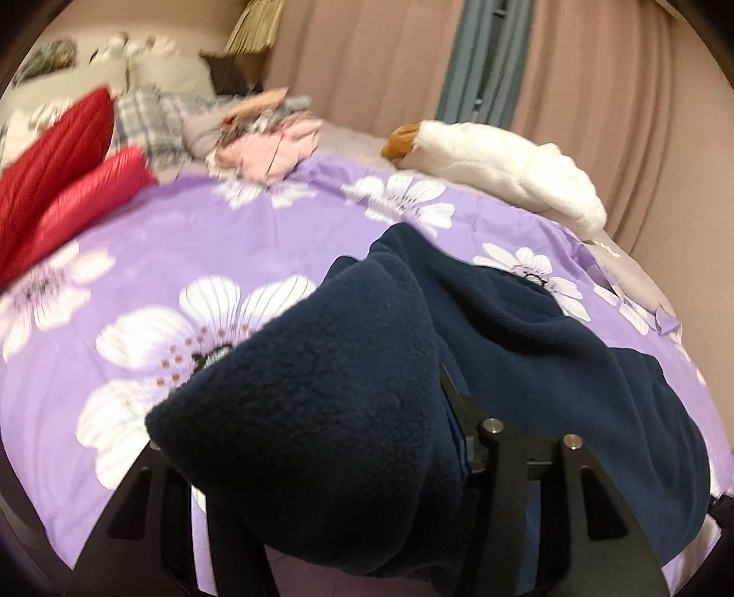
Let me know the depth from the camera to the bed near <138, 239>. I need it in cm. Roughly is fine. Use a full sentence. The camera sees the bed near <138, 239> at a depth of 28cm.
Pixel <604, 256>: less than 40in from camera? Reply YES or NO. YES.
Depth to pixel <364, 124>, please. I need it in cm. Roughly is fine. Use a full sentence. Along the camera's viewing axis, pixel <364, 124> is 117cm out.
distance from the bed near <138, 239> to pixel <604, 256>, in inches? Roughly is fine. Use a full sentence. The estimated distance from pixel <604, 256> to the bed near <138, 239> is 34in.
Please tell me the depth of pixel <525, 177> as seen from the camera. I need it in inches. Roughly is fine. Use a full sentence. The depth of pixel <525, 177> is 19in.
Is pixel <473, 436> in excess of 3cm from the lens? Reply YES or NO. YES.
